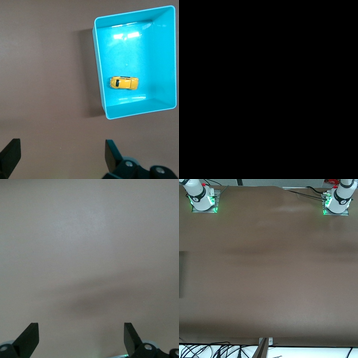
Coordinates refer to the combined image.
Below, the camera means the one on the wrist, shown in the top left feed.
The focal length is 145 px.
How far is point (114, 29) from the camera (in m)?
0.528
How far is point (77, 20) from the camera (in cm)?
51.7
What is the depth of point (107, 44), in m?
0.537
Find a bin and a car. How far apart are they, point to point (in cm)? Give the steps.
Bin: pixel (173, 56), depth: about 45.8 cm
Car: pixel (124, 83), depth: about 53.5 cm
Offset across the image: about 15.8 cm
Depth offset = 53.5 - 45.8 = 7.7 cm
Total distance = sqrt(offset across the image^2 + depth offset^2) = sqrt(15.8^2 + 7.7^2) = 17.6 cm
